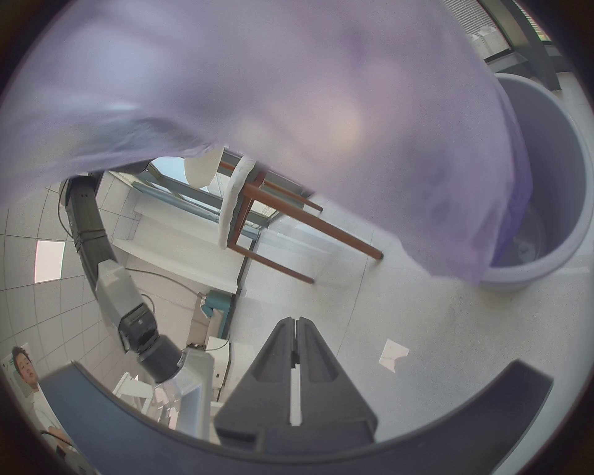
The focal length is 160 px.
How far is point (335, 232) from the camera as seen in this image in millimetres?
373
